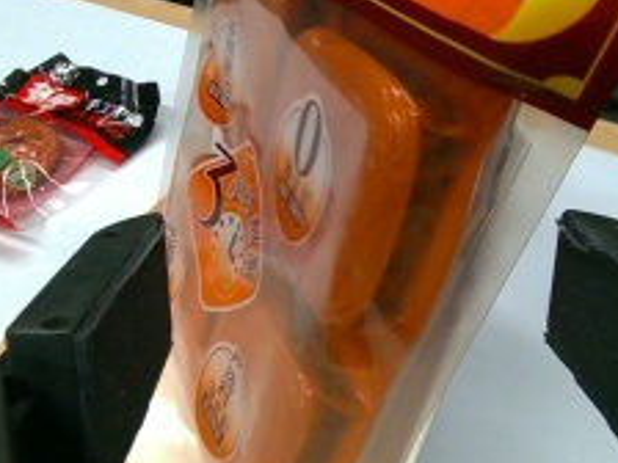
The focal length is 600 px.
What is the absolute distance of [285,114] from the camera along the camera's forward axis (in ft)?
0.503

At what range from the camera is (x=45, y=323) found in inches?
2.66

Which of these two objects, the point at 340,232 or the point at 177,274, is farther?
the point at 177,274

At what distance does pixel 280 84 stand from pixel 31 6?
0.468m

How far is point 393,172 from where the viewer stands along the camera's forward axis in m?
0.116

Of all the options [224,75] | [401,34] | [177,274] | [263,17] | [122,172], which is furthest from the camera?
[122,172]

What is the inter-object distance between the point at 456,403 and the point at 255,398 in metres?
0.132

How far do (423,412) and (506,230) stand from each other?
0.153 feet

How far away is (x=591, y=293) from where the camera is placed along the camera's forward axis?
0.290 feet

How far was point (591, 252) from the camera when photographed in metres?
0.088

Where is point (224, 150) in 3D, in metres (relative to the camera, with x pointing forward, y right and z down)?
(0.192, -0.027, -0.026)

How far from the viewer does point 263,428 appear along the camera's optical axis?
6.30 inches

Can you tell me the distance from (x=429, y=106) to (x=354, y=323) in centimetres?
5.2

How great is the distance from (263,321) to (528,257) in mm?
215

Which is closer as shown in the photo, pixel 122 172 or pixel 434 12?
pixel 434 12

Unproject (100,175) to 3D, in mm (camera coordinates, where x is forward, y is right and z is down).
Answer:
(359, -125, -34)

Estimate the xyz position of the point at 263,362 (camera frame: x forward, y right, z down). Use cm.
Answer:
(16.4, -1.2, 3.5)

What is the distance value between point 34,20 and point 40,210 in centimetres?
25.8

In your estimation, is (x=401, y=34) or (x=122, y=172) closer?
(x=401, y=34)

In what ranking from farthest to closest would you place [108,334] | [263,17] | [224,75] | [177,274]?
[177,274] → [224,75] → [263,17] → [108,334]

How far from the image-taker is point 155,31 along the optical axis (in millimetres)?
498

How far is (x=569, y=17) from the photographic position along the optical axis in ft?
0.292

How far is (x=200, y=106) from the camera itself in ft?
0.687
